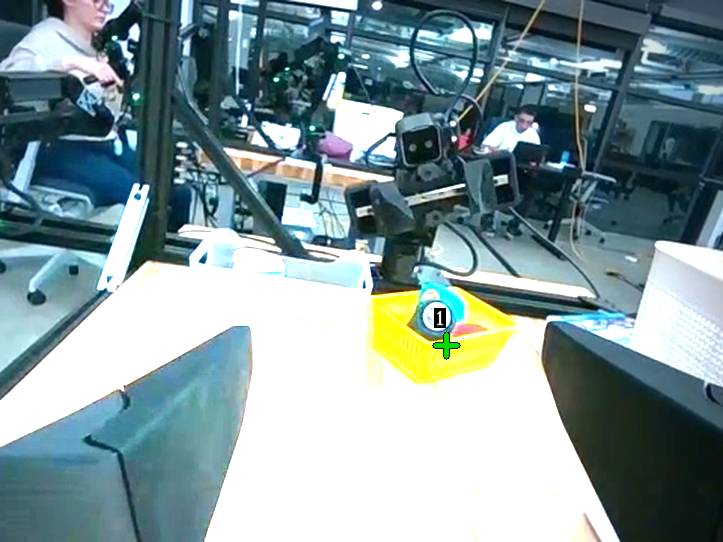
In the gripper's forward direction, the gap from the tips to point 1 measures 34.6 cm.
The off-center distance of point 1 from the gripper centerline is 7.2 cm right.
